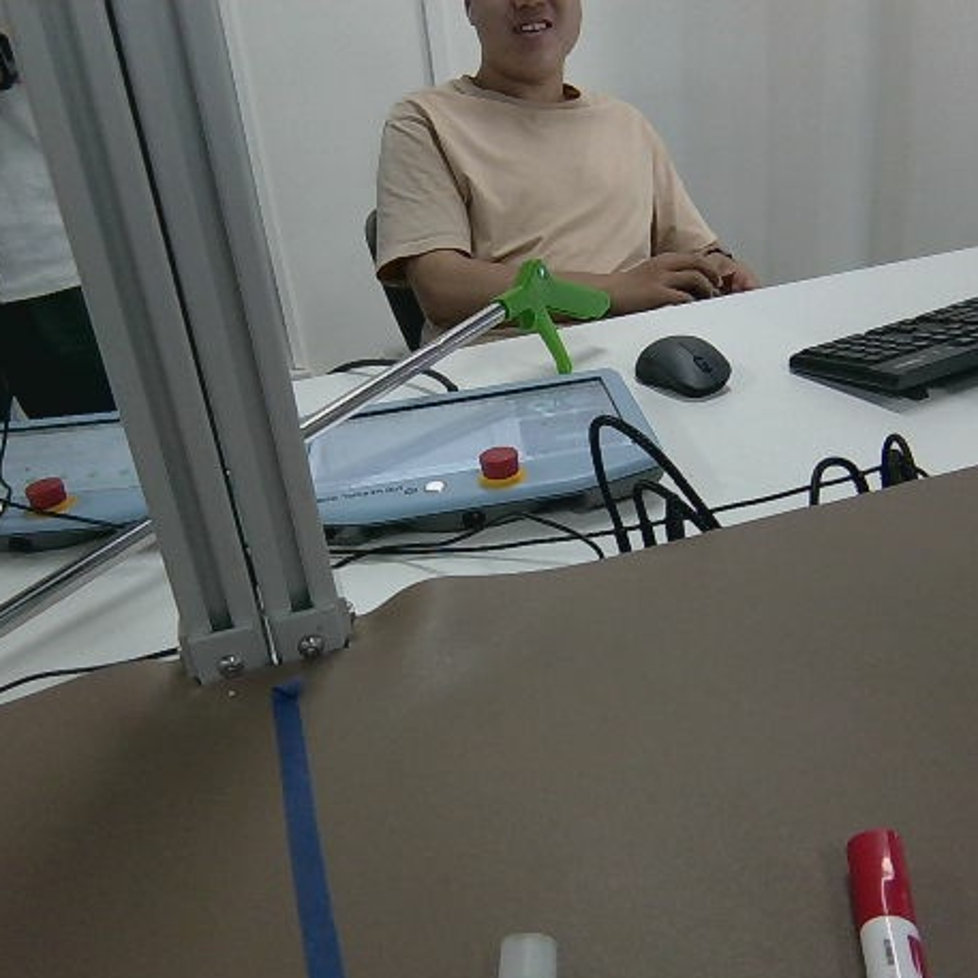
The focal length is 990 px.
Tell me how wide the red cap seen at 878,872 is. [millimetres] 16 millimetres.
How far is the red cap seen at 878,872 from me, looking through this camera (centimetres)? 27.9 centimetres.
